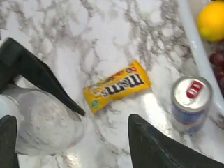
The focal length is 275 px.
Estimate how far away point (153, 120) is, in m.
0.486
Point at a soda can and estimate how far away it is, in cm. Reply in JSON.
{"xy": [192, 101], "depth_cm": 35.0}
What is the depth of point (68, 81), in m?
0.568
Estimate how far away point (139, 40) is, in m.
0.557
